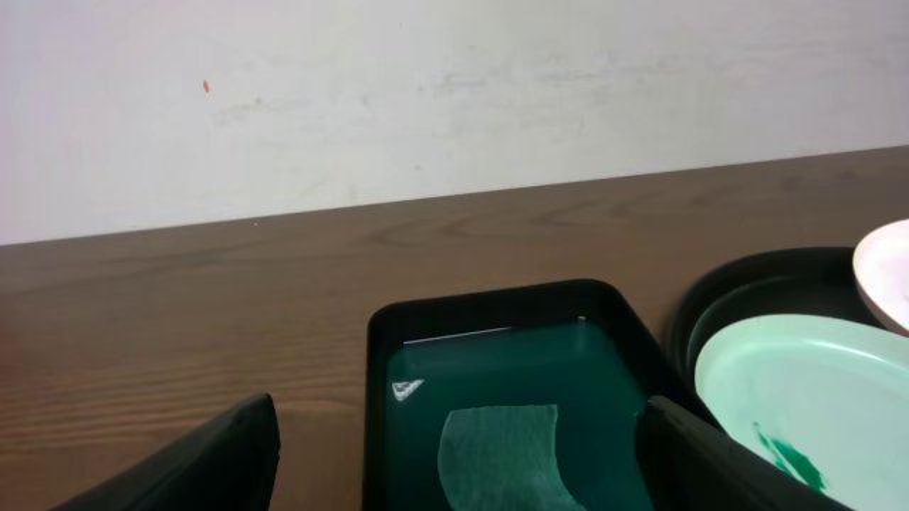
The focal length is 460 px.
1. need to line the fingers up with the white plate at pixel (800,375), which way, left or right?
right
2. Distance from the jaw tips to the white plate at pixel (800,375) along the approach axis? In cm, please. Digits only.
17.0
